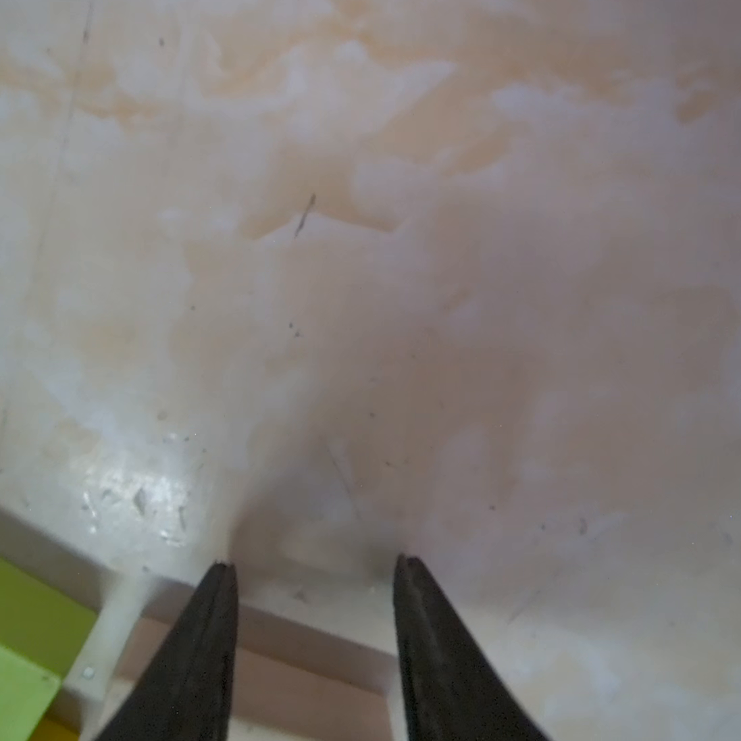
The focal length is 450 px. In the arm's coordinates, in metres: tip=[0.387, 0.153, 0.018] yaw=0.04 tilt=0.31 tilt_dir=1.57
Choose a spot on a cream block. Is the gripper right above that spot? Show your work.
Cream block: at (314, 675)
Going straight down, the gripper lands at: (316, 569)
Offset right in the image ≈ 0.000 m
Offset up in the image ≈ -0.025 m
Image right, in the arm's axes = (cos(yaw), sin(yaw)) = (cos(0.04), sin(0.04)) = (0.999, 0.040)
Image up, in the arm's axes = (-sin(yaw), cos(yaw)) = (-0.040, 0.999)
Move = offset right * image right + offset up * image up = 0.000 * (0.999, 0.040) + (-0.025) * (-0.040, 0.999) = (0.001, -0.025) m
New position = tip + move = (0.387, 0.153) + (0.001, -0.025) = (0.388, 0.128) m
Length of the move = sqrt(0.001^2 + (-0.025)^2) = 0.025 m
Lined up (within 0.02 m)? 0.025 >= 0.02, so no
